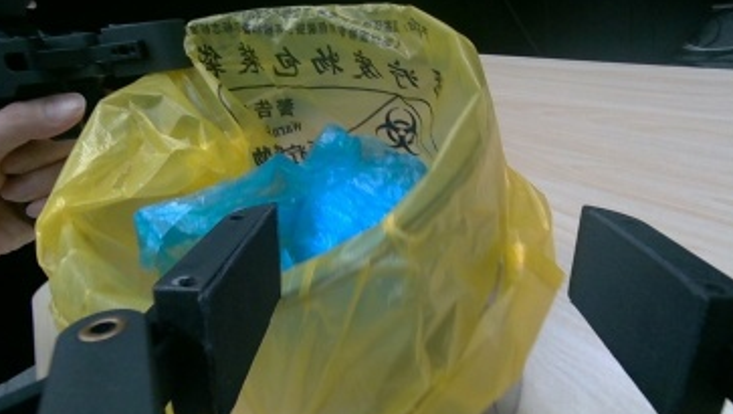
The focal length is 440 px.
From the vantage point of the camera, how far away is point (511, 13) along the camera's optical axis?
1.50m

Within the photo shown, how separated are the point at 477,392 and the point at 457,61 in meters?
0.13

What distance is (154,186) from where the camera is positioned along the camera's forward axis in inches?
6.93

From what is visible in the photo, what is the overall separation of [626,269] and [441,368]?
0.257ft

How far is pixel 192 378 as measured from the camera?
6.9 centimetres

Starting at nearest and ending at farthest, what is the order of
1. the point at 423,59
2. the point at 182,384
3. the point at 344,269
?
the point at 182,384 → the point at 344,269 → the point at 423,59

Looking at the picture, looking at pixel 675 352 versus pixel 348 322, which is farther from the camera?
pixel 348 322

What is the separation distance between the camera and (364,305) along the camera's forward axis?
0.11m

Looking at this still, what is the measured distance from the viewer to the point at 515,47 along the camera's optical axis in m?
1.58

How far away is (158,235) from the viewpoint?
0.14m

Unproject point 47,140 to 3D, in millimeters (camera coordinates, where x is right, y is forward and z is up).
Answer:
(-167, 234, 35)

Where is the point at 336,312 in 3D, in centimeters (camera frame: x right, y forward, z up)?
(-0.7, 10.5, -2.5)

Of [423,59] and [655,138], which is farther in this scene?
[655,138]

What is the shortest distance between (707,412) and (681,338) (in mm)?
13

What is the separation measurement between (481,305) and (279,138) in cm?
13.3

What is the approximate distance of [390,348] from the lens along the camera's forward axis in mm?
119

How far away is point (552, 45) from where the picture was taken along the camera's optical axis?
1503 millimetres

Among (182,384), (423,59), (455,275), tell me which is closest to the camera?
(182,384)

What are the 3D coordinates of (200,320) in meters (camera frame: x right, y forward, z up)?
(-0.024, 0.066, -0.017)

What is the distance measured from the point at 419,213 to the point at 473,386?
0.292 feet

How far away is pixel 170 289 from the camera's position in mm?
66

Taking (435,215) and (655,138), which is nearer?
(435,215)

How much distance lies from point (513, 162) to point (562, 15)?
131.8 cm
